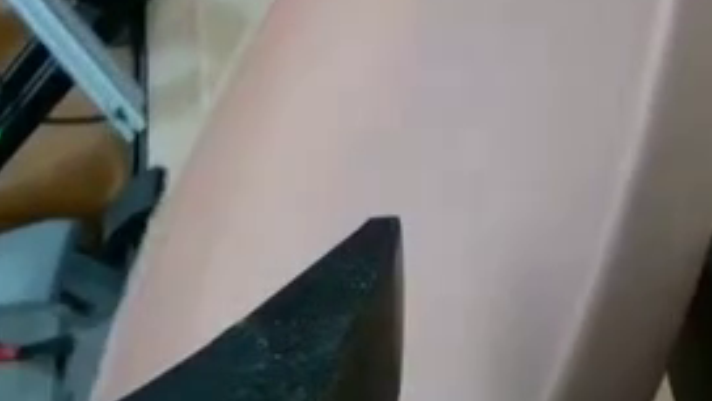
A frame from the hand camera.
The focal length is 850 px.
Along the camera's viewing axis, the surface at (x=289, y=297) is 83 mm out.
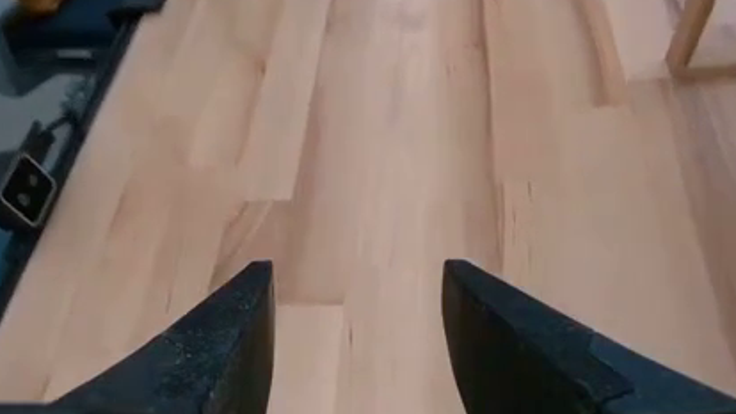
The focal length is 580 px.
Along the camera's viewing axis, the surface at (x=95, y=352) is 353 mm out.
